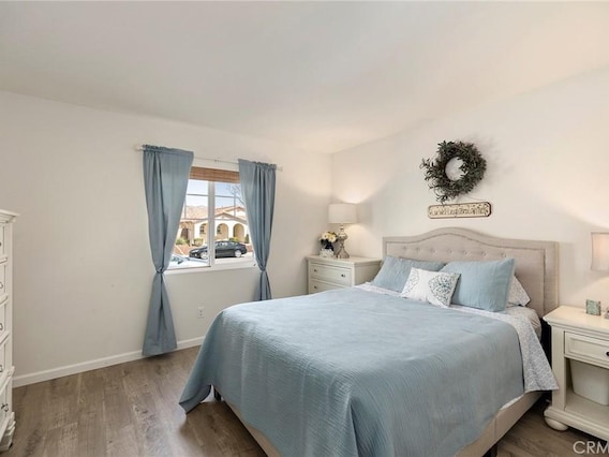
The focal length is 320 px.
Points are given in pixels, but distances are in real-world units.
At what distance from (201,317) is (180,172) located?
1.59 metres

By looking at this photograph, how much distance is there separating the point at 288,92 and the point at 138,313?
2541 mm

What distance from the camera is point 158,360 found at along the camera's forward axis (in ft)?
10.2

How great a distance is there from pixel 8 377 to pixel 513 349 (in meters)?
3.01

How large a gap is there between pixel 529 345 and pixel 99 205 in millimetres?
3620

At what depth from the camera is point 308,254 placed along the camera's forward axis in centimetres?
436

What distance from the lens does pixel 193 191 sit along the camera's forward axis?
11.7ft

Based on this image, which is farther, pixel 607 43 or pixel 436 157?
pixel 436 157

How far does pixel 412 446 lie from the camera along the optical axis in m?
1.27

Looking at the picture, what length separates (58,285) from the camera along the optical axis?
9.20 ft

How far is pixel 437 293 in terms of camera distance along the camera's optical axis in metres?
2.48

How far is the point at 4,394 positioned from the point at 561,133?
4093mm

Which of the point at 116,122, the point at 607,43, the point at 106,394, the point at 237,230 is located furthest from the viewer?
the point at 237,230

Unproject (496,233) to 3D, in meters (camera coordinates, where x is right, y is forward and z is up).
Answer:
(1.69, 2.76, -0.04)

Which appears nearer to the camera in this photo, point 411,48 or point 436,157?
point 411,48

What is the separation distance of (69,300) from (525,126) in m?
4.18

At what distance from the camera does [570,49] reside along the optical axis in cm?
198

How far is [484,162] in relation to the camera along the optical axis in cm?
283

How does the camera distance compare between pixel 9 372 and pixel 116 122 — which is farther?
pixel 116 122

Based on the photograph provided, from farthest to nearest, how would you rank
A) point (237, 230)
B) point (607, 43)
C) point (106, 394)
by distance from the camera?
1. point (237, 230)
2. point (106, 394)
3. point (607, 43)

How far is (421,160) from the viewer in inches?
133

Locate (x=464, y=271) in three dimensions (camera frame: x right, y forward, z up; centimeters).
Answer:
(129, 253, -35)

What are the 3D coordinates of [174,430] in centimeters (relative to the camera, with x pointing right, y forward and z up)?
(-83, 203, -128)
